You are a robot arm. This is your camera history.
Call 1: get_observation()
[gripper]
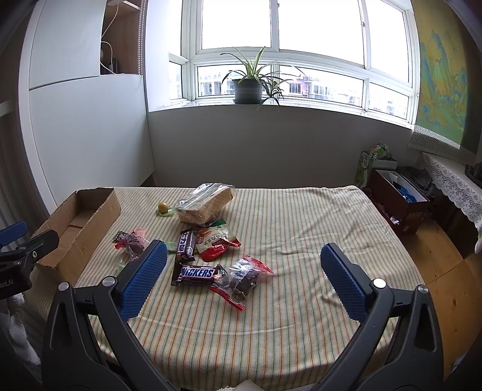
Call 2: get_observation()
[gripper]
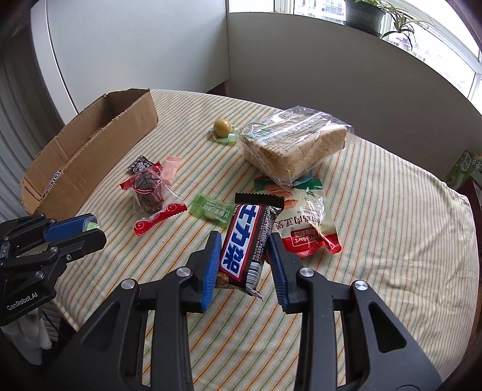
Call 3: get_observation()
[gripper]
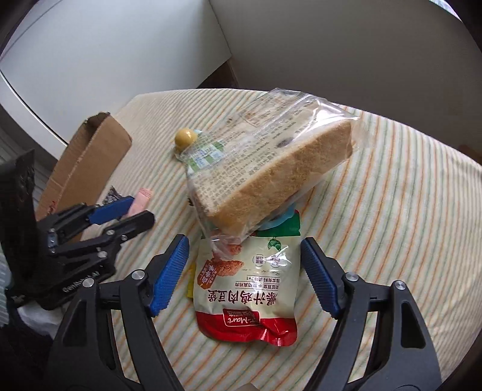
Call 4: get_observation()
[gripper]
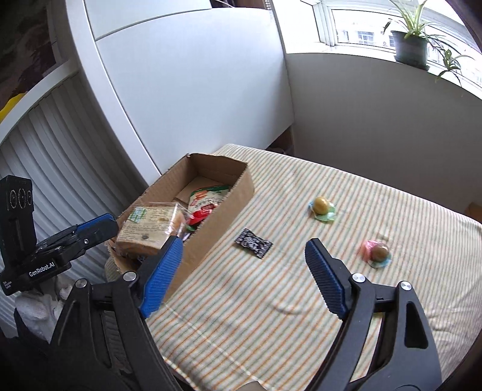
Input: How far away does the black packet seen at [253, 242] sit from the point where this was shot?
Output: 25.9 cm
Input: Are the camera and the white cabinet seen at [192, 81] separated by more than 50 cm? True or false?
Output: false
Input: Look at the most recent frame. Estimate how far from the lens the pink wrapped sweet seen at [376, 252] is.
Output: 18.9 cm
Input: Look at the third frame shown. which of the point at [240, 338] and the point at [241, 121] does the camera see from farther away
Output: the point at [241, 121]
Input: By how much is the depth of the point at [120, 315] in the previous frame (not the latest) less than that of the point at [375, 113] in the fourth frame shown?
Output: 37.4 cm
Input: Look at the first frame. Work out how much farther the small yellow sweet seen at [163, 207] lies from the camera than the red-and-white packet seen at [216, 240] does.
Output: 8.5 cm
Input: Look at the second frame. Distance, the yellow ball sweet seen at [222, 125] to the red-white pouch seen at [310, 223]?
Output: 16.9 cm
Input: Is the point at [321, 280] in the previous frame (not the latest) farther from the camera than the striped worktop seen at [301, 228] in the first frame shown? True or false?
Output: false
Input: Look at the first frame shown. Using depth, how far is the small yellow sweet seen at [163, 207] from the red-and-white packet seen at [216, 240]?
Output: 16.5 cm
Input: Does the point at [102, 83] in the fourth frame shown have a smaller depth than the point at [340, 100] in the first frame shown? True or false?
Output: true
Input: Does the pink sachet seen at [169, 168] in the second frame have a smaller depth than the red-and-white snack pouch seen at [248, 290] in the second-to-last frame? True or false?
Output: false
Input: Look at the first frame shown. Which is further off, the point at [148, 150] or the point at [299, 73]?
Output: the point at [299, 73]
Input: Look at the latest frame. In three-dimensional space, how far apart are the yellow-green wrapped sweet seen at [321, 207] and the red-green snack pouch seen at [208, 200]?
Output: 18.5 cm
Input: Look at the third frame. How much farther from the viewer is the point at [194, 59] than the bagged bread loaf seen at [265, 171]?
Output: 38.1 cm
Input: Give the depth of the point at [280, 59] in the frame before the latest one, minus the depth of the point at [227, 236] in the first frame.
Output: 18.2 cm
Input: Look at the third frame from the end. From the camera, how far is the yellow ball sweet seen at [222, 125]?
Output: 24.0 cm
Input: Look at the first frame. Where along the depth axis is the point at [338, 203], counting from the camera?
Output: 40.6 cm
